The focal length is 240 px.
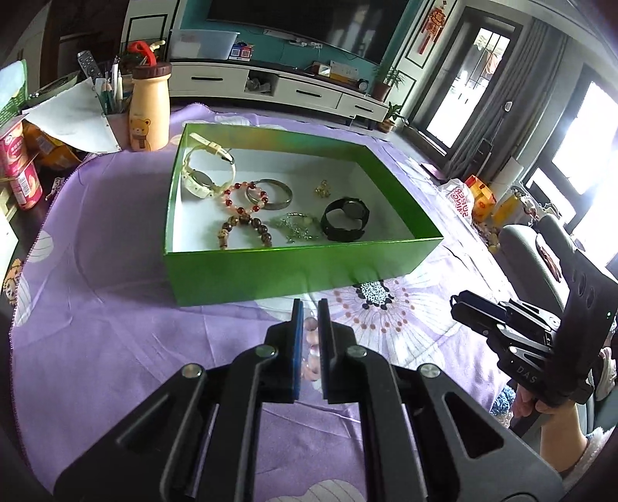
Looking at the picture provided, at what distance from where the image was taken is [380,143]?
64.4 centimetres

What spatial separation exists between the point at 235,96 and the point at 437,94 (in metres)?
2.463

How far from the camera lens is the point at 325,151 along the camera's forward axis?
1.118 ft

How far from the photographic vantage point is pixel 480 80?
171.3 centimetres

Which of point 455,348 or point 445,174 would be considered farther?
point 445,174

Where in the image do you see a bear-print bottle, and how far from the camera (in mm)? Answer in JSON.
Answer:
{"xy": [148, 112], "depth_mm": 246}

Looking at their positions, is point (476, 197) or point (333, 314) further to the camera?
point (476, 197)

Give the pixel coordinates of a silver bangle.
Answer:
[270, 192]

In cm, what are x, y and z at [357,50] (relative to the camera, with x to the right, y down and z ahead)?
(45.9, -183.5, 164.9)

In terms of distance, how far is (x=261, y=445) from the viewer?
12.4cm

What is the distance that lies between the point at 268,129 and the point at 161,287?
0.229 m

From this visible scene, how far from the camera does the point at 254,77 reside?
1.486 metres

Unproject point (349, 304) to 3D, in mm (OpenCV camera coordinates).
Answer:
(42, 61, 236)

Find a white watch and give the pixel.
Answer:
[204, 170]

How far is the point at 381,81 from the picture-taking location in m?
1.990

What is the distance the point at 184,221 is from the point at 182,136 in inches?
3.71

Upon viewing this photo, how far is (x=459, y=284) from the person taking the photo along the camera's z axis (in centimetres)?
32.3

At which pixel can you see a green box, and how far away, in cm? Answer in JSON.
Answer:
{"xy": [270, 270], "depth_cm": 17.2}

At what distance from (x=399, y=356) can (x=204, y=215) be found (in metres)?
0.257

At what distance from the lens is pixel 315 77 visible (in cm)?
160.7

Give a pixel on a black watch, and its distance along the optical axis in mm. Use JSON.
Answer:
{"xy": [345, 220], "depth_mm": 321}
